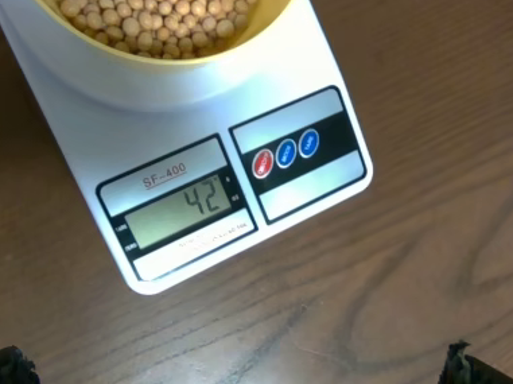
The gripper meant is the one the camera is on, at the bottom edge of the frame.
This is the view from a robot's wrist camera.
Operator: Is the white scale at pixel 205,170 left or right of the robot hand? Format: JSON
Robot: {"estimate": "left"}
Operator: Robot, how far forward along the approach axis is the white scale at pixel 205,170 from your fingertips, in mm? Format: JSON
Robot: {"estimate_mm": 142}
